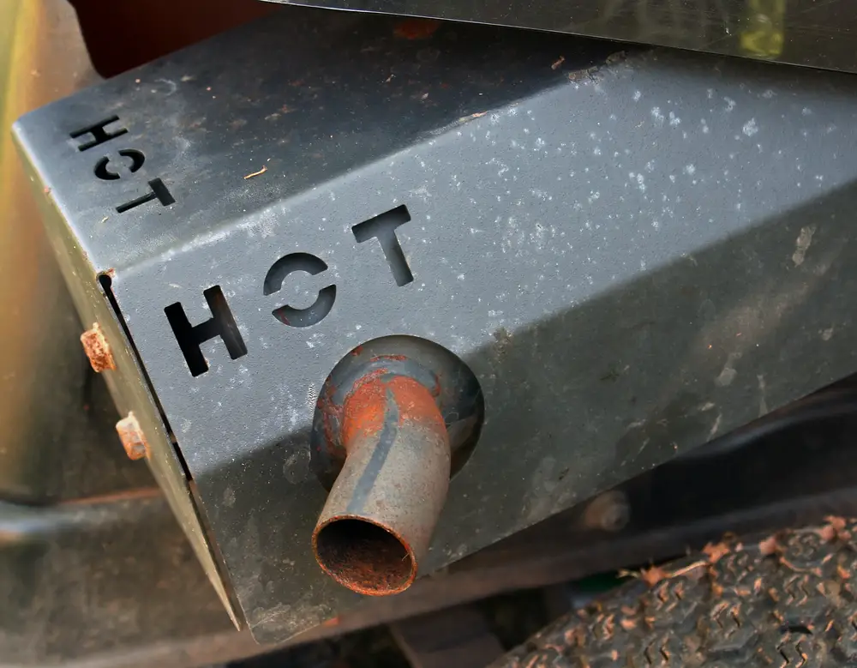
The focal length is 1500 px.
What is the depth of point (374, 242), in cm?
44.3
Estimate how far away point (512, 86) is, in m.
0.458
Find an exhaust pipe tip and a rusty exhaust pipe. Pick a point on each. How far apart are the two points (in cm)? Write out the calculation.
Exhaust pipe tip: at (364, 556), depth ≈ 41.3 cm
Rusty exhaust pipe: at (385, 486), depth ≈ 39.1 cm
Gap in the image plane ≈ 2.2 cm
Depth gap = 41.3 - 39.1 = 2.2 cm
Total distance = √(gap in the image plane² + depth gap²) = √(2.2² + 2.2²) = 3.1 cm
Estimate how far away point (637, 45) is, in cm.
45.9
